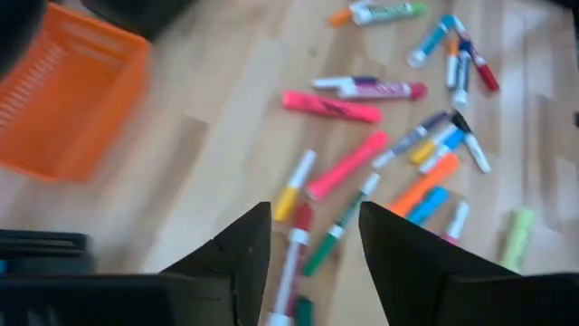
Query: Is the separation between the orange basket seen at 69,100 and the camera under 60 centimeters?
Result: Yes.
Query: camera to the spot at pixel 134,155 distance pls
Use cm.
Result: 29.4 centimeters.
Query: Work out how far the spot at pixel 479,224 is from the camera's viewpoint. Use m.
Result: 0.342 meters.
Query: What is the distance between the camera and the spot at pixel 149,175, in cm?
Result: 29.0 centimeters.
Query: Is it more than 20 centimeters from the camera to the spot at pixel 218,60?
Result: Yes.
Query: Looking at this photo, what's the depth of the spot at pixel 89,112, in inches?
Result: 11.7 inches.
